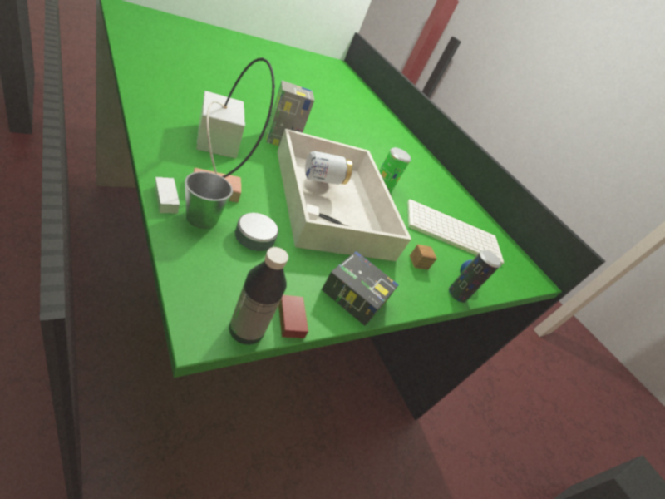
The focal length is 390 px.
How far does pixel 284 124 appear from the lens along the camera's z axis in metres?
1.090

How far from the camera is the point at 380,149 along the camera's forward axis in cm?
139.4

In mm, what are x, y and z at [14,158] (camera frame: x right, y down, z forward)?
(-1530, -438, 1886)

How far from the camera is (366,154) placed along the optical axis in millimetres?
1160

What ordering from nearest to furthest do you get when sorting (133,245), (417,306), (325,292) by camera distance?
(325,292) < (417,306) < (133,245)

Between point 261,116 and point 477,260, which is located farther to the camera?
point 261,116

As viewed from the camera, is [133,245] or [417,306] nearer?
[417,306]

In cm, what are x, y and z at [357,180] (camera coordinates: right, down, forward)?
(7.2, -20.3, 115.8)

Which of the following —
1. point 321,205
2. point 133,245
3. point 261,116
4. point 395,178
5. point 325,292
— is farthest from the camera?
point 133,245

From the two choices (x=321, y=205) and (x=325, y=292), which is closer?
(x=325, y=292)

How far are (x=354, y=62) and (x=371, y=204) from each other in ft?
3.836

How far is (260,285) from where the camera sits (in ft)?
1.813

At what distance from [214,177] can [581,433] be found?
7.358 ft

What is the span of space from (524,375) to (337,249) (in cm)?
180.0

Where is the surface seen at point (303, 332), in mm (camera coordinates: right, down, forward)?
(-49, 142, 672)

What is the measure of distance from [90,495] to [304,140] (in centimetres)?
117.3

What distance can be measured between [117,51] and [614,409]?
2933mm

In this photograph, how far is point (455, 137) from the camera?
1457 mm

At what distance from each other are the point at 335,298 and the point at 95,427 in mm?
999

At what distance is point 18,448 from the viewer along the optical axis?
44.42 inches

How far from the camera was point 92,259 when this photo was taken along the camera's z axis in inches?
65.30

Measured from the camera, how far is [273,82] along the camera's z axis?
0.813 m

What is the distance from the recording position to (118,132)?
71.39 inches
